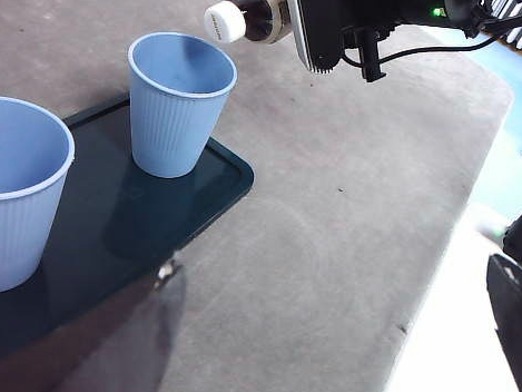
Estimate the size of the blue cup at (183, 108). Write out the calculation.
Real size: about 12.6 cm
Endpoints: (181, 34), (186, 173)
Size in pixels = sqrt((186 - 181)^2 + (173 - 34)^2) = 139 px
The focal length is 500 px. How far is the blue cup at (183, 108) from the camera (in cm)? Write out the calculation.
Depth = focal length * real size / size in pixels = 500 * 12.6 / 139 = 45.3 cm
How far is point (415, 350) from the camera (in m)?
0.44
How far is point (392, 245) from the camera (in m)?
0.52
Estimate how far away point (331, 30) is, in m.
0.37
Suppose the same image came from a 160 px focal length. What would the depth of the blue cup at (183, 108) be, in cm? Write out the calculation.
Depth = focal length * real size / size in pixels = 160 * 12.6 / 139 = 14.5 cm
